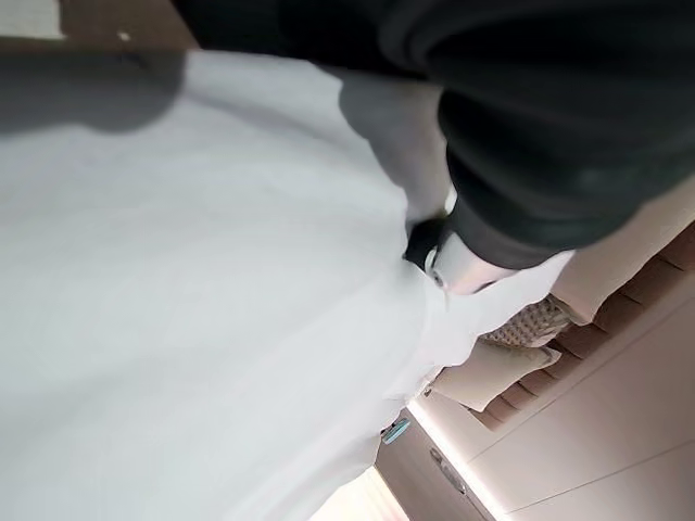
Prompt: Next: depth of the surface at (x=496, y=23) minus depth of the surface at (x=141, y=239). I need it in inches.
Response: -1.6in

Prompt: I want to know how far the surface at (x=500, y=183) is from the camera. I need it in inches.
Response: 3.7in

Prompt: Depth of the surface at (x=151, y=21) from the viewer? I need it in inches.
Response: 5.4in

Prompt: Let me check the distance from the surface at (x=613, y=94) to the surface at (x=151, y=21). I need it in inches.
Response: 6.5in

